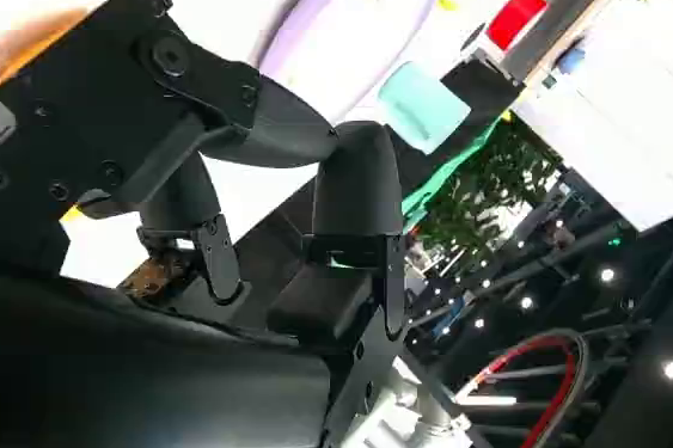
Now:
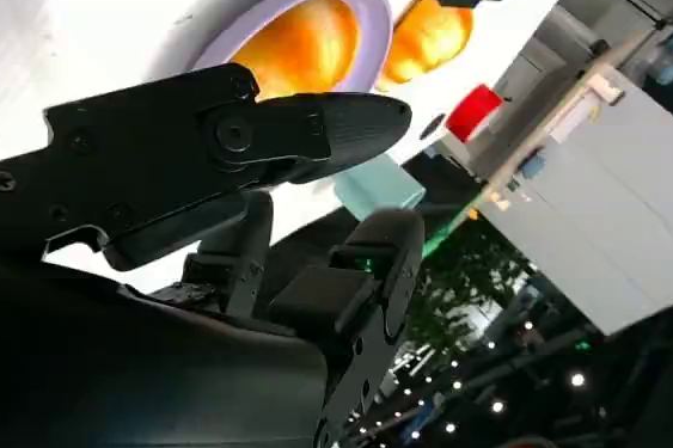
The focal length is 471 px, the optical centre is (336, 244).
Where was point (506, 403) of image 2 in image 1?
[535, 298]
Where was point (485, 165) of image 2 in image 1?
[522, 66]
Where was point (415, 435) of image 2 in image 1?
[445, 331]
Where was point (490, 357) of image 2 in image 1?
[520, 256]
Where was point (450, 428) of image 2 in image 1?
[479, 323]
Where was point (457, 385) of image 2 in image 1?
[486, 284]
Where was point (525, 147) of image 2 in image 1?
[564, 40]
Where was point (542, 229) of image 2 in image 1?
[578, 127]
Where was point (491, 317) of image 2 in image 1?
[522, 216]
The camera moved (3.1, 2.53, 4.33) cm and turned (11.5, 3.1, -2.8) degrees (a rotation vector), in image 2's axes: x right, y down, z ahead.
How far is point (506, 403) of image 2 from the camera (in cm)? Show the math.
Same point in image 1: (535, 298)
Lens distortion: small
Without the rotation = (535, 298) rotated by (-11.5, -3.1, 2.8) degrees = (509, 405)
Disparity in x = 509 − 506 = 3 px, too small to triangulate
Depth by eye ≈ 409.4 cm
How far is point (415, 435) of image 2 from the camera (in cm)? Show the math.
Same point in image 1: (445, 331)
Lens distortion: small
Without the rotation = (445, 331) rotated by (-11.5, -3.1, 2.8) degrees = (417, 437)
Disparity in x = 417 − 415 = 2 px, too small to triangulate
Depth by eye ≈ 442.9 cm
